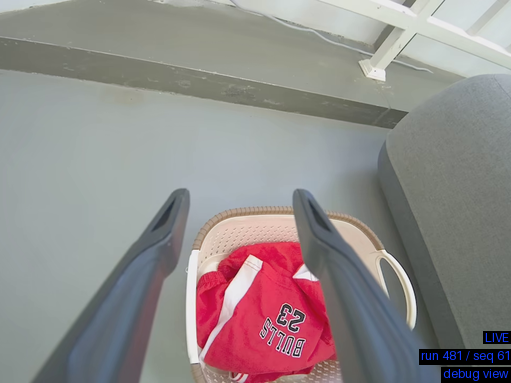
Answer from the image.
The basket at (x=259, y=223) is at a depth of 14.5 in.
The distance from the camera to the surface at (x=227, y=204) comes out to 19.5 in.
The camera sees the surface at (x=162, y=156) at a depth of 19.4 in.
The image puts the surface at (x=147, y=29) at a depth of 21.3 in.
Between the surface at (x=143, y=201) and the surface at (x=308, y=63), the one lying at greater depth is the surface at (x=308, y=63).
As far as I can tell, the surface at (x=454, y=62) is 38.0 in from the camera.
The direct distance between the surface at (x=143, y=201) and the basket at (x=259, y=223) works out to 8.5 in.
